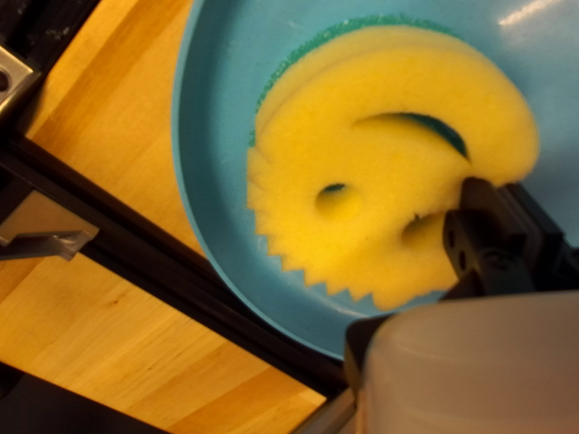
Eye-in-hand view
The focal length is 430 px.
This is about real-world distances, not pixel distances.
range the point at [214, 54] to the point at [460, 244]: 10.0 cm
the point at [82, 384] camera distance: 27.8 cm
more remote of the point at [435, 107] and the point at [288, 208]: The point at [288, 208]
